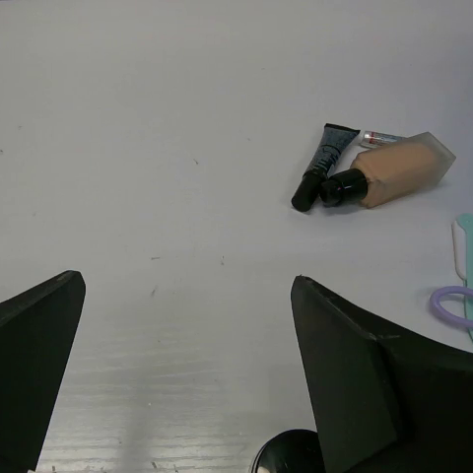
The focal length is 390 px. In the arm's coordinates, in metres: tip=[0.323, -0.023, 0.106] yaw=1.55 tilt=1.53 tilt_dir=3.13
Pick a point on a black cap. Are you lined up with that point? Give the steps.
Black cap: at (348, 186)
Where the gripper would land if it went straight down: (190, 365)
Error right in the picture ≈ 0.109 m
Error up in the picture ≈ 0.118 m
Picture right, in the arm's axes = (cos(yaw), sin(yaw)) = (cos(1.55), sin(1.55)) = (0.021, 1.000)
Picture up, in the arm's axes = (-sin(yaw), cos(yaw)) = (-1.000, 0.021)
Move = error right · picture right + error up · picture up = 0.109 · (0.021, 1.000) + 0.118 · (-1.000, 0.021) = (-0.116, 0.111) m
Goal = tip + move = (0.323, -0.023) + (-0.116, 0.111) = (0.207, 0.088) m
Distance to move = √((-0.116)² + 0.111²) = 0.161 m
Lined up (within 0.02 m)? 0.161 ≥ 0.02, so no
